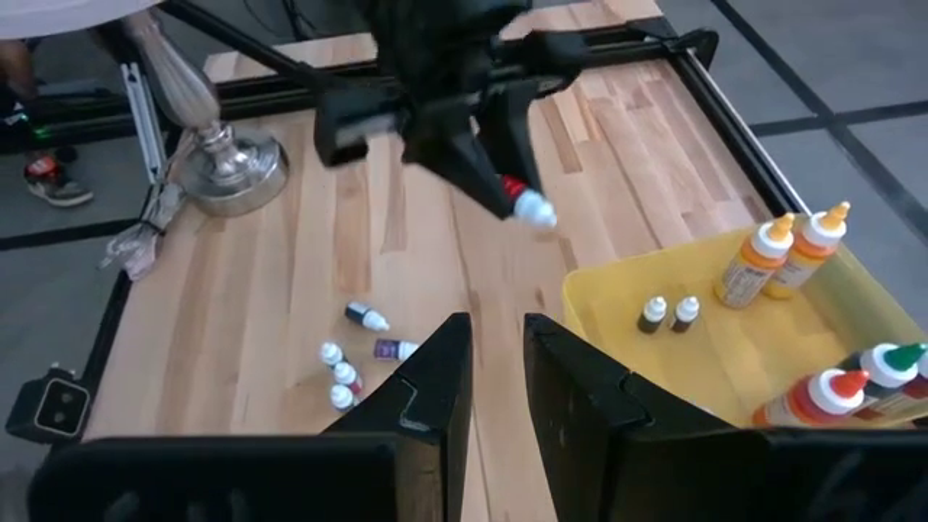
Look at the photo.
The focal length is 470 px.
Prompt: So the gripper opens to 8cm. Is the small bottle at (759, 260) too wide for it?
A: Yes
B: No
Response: B

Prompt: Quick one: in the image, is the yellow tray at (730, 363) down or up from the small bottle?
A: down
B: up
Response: A

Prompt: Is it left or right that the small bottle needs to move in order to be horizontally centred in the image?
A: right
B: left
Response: B

